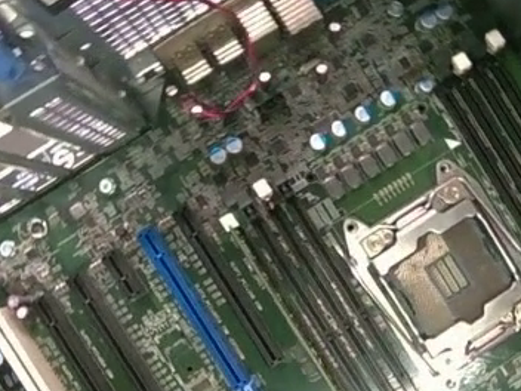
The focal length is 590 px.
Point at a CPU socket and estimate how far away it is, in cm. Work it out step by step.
Pixel: (443, 265)
Edges: (390, 317), (506, 228)
Apparent size = √((506 − 390)² + (317 − 228)²) = 146 px
True size ≈ 7.5 cm
Distance = focal length × true size ÷ apparent size = 590 × 7.5 ÷ 146 = 30.3 cm
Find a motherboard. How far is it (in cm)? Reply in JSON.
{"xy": [387, 246], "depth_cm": 29.3}
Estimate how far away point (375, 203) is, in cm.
29.8
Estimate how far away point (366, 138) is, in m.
0.30
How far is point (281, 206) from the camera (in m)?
0.29
